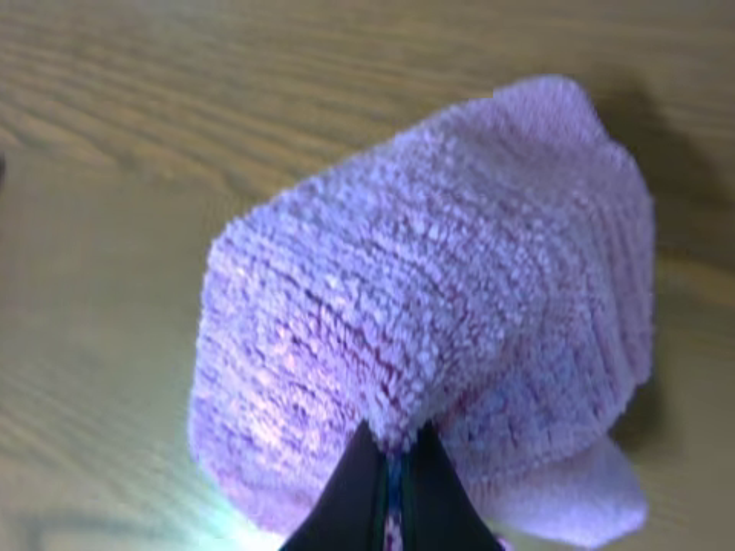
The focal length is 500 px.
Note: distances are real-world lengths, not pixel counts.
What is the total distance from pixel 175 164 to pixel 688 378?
0.289 meters

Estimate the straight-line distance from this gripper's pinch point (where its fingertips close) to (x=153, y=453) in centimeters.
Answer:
22.7

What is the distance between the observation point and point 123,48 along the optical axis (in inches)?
12.91

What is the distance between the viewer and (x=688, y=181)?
210 millimetres

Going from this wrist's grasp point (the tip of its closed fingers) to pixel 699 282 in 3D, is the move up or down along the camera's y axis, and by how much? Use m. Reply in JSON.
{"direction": "up", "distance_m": 0.031}

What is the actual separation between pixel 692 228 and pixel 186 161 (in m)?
0.268

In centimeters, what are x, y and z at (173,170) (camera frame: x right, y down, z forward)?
(-11.5, -6.2, 30.0)

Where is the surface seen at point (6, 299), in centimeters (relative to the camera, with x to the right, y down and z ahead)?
(-23.2, 1.5, 32.8)

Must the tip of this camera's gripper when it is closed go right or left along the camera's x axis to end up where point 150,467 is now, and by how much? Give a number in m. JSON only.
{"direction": "left", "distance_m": 0.122}

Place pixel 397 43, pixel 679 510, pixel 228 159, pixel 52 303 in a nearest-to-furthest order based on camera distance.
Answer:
pixel 679 510 → pixel 397 43 → pixel 228 159 → pixel 52 303

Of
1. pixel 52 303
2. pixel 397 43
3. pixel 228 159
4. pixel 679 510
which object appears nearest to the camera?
pixel 679 510

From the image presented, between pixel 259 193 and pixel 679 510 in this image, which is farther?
pixel 259 193

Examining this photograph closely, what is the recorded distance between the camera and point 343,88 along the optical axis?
10.69 inches

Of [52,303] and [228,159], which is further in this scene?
[52,303]

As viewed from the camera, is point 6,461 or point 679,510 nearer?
point 679,510

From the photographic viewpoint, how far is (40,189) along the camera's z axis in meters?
0.333

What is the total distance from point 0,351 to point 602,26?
1.293 feet

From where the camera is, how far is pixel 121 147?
31.6 cm

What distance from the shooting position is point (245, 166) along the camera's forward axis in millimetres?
284

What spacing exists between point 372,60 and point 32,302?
25.7 cm

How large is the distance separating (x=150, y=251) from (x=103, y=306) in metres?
0.045

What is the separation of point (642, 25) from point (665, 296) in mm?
128

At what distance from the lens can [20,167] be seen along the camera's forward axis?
1.122 ft

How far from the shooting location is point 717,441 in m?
0.193

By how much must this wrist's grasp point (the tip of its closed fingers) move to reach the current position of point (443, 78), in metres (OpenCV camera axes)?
(0.035, -0.136, 0.159)

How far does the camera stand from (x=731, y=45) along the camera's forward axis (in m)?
0.212

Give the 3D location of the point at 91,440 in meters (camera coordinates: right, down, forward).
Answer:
(-0.158, 0.094, 0.291)
